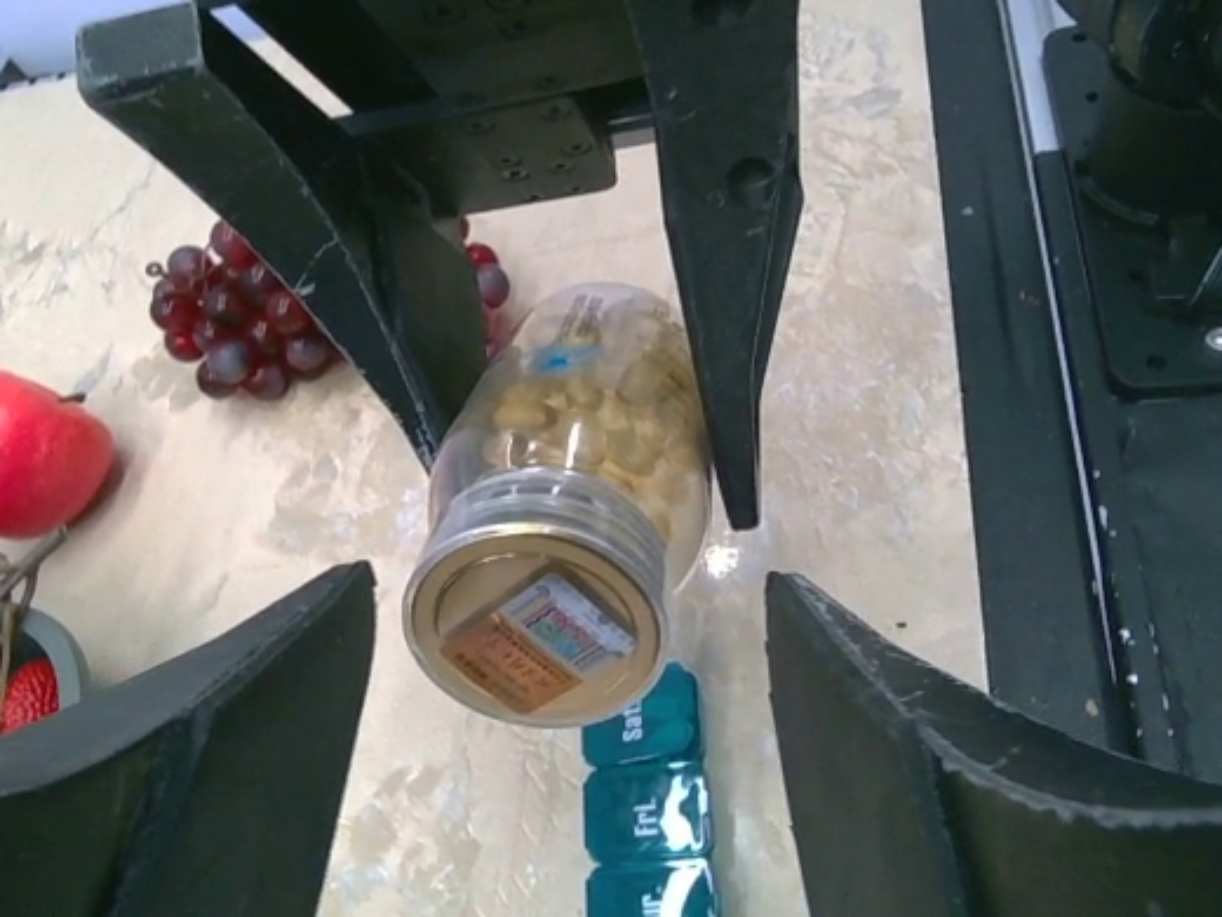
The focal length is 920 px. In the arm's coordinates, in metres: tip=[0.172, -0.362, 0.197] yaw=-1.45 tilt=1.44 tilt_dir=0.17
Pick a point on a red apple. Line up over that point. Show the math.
Red apple: pixel (5, 462)
Spot straight below the gripper: (568, 598)
Error right in the picture ~ -0.300 m
Error up in the picture ~ 0.149 m
Picture right, in the arm's axes = (cos(yaw), sin(yaw)) = (cos(-1.45), sin(-1.45)) = (0.121, -0.993)
Picture up, in the arm's axes = (-sin(yaw), cos(yaw)) = (0.993, 0.121)
Move = error right * picture right + error up * picture up = -0.300 * (0.121, -0.993) + 0.149 * (0.993, 0.121) = (0.112, 0.316) m
Target = tip + move = (0.172, -0.362) + (0.112, 0.316) = (0.284, -0.046) m
Distance to move = sqrt(0.112**2 + 0.316**2) = 0.335 m
Lined up before the move (within 0.02 m)? 0.335 >= 0.02, so no
